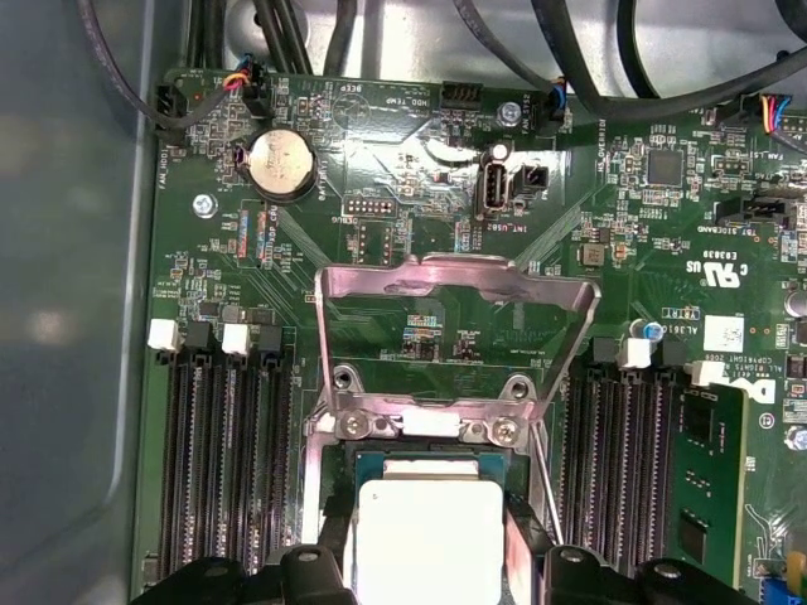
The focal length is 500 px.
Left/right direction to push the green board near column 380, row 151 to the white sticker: right.
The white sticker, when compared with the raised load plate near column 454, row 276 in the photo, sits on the right.
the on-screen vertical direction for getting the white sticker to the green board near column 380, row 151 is up
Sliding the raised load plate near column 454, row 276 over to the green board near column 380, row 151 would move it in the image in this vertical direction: up.
